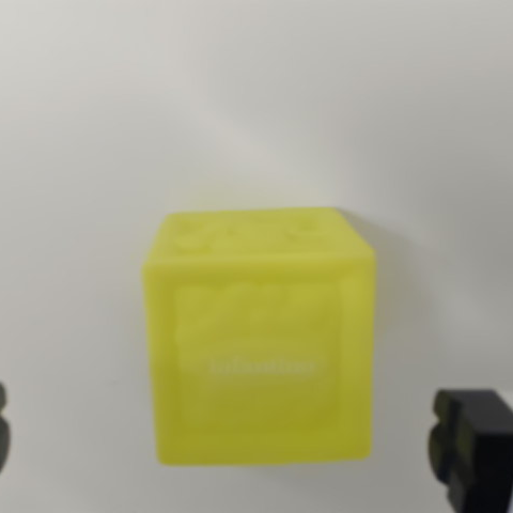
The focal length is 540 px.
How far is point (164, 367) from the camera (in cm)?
13.2
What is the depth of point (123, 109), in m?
0.166
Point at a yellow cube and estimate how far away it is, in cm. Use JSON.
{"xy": [260, 296], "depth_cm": 12.7}
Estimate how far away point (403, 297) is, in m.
0.183
